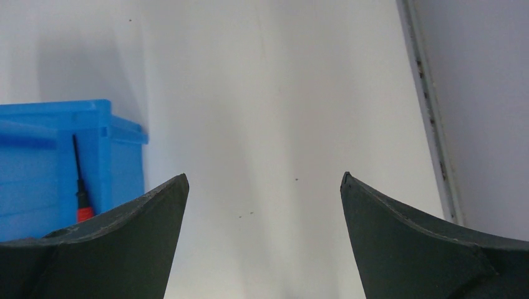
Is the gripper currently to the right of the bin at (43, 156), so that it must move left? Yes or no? Yes.
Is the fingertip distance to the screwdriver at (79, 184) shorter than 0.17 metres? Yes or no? No.
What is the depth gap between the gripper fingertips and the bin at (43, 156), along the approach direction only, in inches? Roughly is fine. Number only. 6
